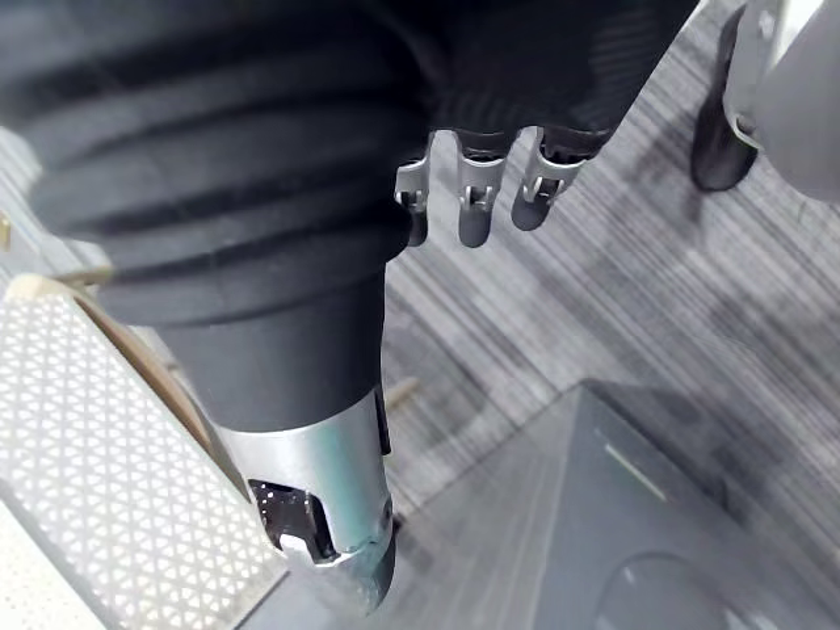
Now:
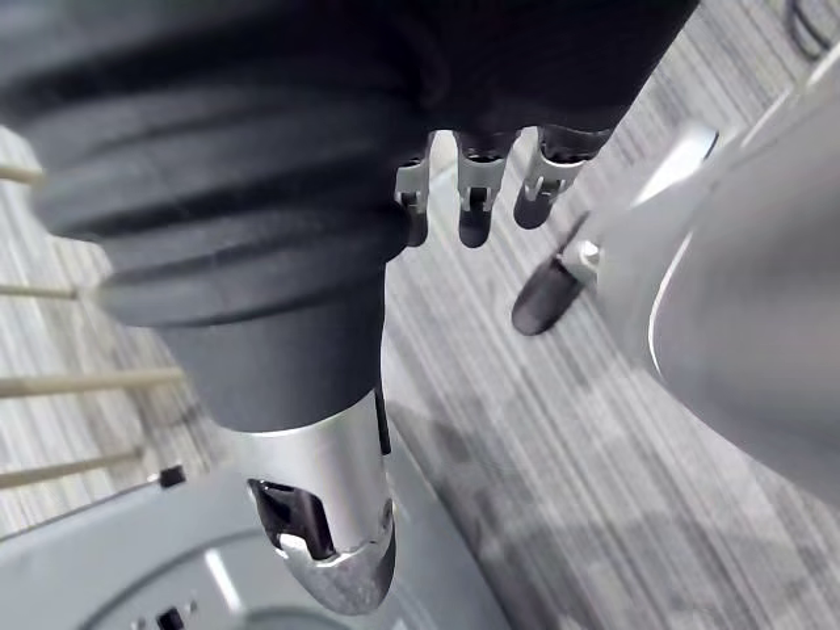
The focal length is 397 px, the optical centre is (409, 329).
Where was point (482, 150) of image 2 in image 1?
on the gripper
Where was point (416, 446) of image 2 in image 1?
[635, 420]
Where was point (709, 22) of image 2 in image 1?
out of view
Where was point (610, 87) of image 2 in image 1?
on the gripper
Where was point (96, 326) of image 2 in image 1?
hidden
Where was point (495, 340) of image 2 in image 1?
[709, 283]
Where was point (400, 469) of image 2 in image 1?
[640, 451]
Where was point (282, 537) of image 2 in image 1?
on the gripper
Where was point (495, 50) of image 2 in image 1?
on the gripper
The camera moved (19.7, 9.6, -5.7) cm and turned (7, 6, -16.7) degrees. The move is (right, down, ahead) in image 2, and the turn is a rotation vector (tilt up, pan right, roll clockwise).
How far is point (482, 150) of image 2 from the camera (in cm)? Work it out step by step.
In image 1: it moves with the camera, so can't triangulate
Depth by eye ~ 13.1 cm
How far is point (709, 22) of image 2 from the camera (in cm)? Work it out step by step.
In image 1: out of view, so can't triangulate
Depth by eye ~ 50.1 cm
